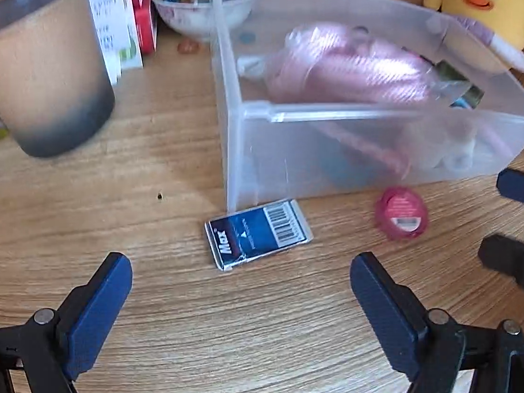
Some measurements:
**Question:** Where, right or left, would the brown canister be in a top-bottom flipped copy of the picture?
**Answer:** left

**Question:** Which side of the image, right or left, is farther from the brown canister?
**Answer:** right

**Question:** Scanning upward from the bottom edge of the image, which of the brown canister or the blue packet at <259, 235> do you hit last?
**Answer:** the brown canister

